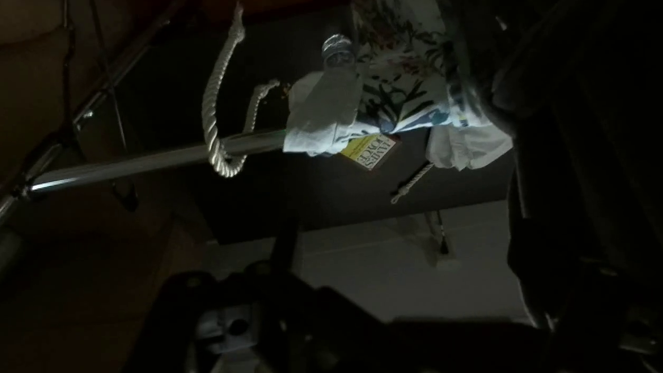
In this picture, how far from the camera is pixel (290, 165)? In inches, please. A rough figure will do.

approx. 36 inches

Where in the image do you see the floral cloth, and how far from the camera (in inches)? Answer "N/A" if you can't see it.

(398, 92), 15 inches

